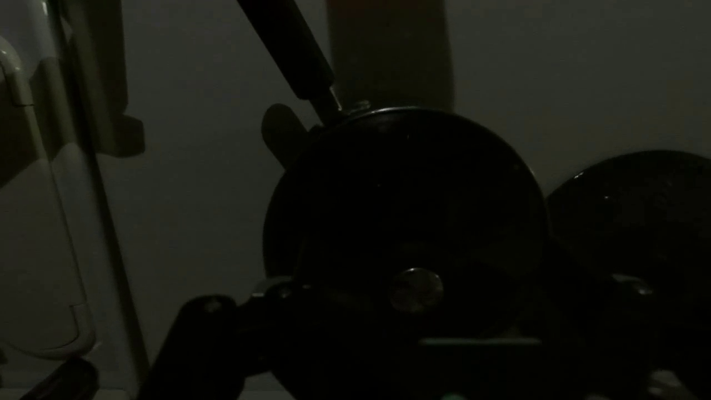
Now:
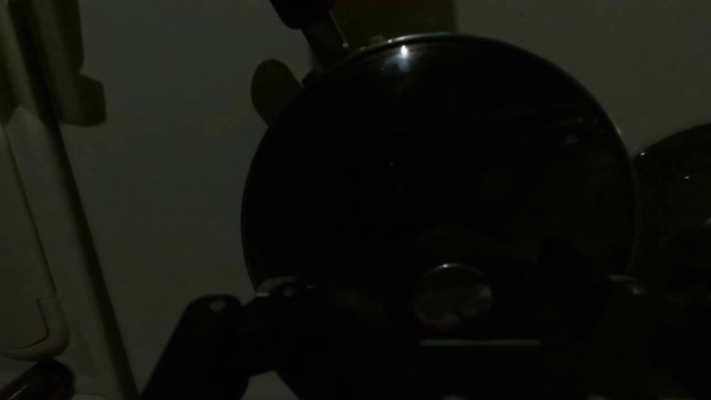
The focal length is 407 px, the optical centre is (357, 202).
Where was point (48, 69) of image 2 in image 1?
[89, 110]
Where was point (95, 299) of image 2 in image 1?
[121, 304]
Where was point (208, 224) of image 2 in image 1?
[222, 238]
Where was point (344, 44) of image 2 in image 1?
[339, 109]
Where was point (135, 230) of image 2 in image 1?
[159, 244]
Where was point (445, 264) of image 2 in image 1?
[412, 268]
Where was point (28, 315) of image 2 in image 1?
[61, 319]
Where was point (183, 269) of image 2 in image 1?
[199, 276]
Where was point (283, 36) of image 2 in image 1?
[288, 87]
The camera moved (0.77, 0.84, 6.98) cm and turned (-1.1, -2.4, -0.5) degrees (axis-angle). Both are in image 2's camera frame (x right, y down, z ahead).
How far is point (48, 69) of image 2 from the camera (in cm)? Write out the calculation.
In image 1: (89, 110)
Lens distortion: small
With the camera's turn undone = (89, 110) rotated by (1.1, 2.4, 0.5) degrees = (112, 102)
Disparity in x = 112 - 48 = 64 px
Pixels from centre = 112 - 357 = -245 px
Depth = (focal length * move right - pixels from centre * move ahead) / disparity = (407 * 0.77 - (-245) * 6.98) / 64 = (313.39 - (-1710.1)) / 64 = 2023.49 / 64 = 31.6 cm
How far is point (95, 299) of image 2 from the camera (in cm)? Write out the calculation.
In image 1: (121, 304)
Lens distortion: small
With the camera's turn undone = (121, 304) rotated by (1.1, 2.4, 0.5) degrees = (143, 292)
Disparity in x = 143 - 95 = 48 px
Pixels from centre = 143 - 357 = -214 px
Depth = (focal length * move right - pixels from centre * move ahead) / disparity = (407 * 0.77 - (-214) * 6.98) / 48 = (313.39 - (-1493.72)) / 48 = 1807.11 / 48 = 37.6 cm
